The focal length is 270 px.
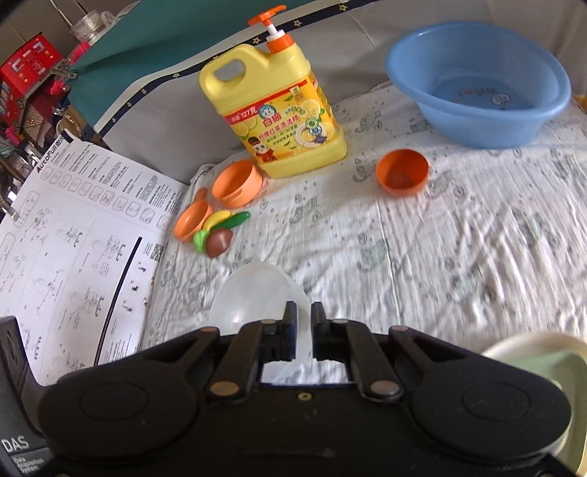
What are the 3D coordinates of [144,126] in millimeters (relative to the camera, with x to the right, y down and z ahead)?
(-400, -289, 552)

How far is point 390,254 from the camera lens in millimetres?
293

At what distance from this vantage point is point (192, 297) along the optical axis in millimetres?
405

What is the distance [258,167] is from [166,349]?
455mm

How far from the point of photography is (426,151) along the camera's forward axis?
33.3 centimetres

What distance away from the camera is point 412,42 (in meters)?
0.33

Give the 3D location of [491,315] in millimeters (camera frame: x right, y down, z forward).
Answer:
(176, 69, 206)

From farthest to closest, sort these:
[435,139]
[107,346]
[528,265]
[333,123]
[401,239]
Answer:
1. [107,346]
2. [333,123]
3. [435,139]
4. [401,239]
5. [528,265]

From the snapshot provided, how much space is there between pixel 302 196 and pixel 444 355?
0.35 metres

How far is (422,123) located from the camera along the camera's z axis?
1.228 ft

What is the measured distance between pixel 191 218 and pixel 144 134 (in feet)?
0.98

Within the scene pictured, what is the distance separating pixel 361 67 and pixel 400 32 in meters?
0.10

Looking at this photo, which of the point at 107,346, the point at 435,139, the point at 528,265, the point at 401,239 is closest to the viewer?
the point at 528,265

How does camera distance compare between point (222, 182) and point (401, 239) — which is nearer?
point (401, 239)

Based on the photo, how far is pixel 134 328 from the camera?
1.500 ft

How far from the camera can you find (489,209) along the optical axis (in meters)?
0.26

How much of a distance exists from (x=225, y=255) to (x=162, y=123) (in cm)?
39.3

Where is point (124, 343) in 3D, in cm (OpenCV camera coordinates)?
(-36.2, 20.5, 43.4)

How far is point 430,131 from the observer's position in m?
0.35

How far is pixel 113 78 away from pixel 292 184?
0.54 meters

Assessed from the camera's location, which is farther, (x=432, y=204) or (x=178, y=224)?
(x=178, y=224)

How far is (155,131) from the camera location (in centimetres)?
56.6

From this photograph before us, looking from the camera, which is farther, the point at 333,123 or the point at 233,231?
the point at 233,231
